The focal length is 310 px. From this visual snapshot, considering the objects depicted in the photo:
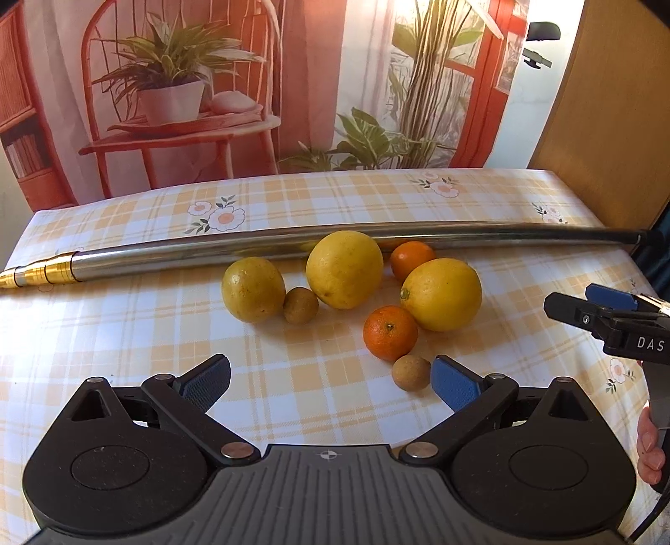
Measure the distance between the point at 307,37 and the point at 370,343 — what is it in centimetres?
53.3

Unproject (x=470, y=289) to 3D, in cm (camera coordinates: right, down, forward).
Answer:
(10.0, 0.4, 20.6)

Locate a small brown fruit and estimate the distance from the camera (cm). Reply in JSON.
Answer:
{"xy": [411, 372], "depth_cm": 19.1}

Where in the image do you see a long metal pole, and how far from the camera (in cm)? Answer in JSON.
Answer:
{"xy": [294, 244], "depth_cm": 25.4}

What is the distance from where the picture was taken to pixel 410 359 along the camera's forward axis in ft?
0.641

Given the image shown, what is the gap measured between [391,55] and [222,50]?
1.028ft

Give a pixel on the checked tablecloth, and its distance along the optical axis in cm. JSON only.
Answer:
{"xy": [126, 336], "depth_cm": 21.1}

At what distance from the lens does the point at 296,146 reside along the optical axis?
622 mm

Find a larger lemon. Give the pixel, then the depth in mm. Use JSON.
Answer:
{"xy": [344, 269], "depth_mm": 212}

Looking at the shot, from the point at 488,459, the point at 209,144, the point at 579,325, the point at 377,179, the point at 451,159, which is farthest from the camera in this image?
the point at 451,159

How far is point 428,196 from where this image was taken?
1.173 feet

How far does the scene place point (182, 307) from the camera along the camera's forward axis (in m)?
0.233

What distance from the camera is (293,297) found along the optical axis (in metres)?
0.221

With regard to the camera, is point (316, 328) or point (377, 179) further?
point (377, 179)

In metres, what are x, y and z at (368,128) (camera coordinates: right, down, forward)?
(0.081, -0.323, 0.598)

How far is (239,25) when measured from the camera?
39.2 cm

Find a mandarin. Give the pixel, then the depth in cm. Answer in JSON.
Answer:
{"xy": [390, 334], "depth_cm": 20.1}

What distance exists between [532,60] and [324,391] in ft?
3.163

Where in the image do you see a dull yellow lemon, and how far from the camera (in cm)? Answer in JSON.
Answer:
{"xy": [252, 290], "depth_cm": 20.3}

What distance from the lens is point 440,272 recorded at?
20.8 centimetres

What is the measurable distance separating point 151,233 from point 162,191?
0.089 metres

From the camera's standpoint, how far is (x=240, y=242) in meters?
0.246

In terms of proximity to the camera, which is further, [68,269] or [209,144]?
[209,144]
